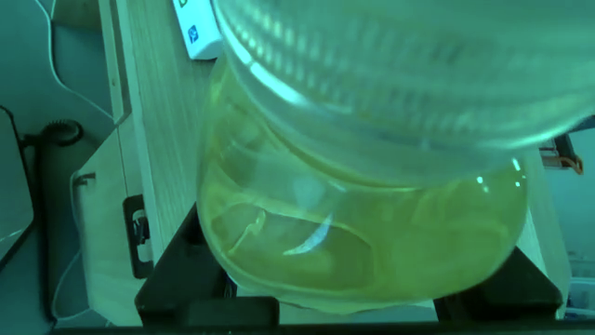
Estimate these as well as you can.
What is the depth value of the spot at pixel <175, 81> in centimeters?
37.3 centimetres

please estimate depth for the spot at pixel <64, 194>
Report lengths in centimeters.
83.5 centimetres

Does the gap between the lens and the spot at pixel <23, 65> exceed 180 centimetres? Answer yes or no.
No

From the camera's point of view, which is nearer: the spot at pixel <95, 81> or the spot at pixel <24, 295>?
The spot at pixel <24, 295>

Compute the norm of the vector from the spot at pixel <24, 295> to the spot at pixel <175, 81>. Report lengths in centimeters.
78.5 centimetres

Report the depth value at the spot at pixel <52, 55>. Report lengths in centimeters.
87.8 centimetres

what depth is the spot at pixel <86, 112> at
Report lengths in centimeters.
90.6 centimetres

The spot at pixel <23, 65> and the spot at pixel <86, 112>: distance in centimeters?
18.2 centimetres

